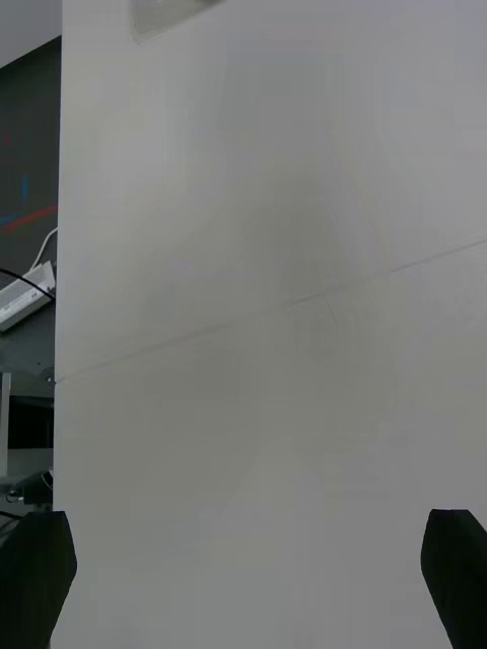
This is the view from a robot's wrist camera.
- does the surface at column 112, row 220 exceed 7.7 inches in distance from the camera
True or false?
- true
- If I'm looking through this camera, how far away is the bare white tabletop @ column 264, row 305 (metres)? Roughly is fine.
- It's about 0.33 metres away.
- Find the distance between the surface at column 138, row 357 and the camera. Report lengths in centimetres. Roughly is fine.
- Somewhere near 36 centimetres.
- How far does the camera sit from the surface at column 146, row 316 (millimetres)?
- Somewhere near 368 millimetres.
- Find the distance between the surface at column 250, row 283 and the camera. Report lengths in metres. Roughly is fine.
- Roughly 0.34 metres from the viewpoint.
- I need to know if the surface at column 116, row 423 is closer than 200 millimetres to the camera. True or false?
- false
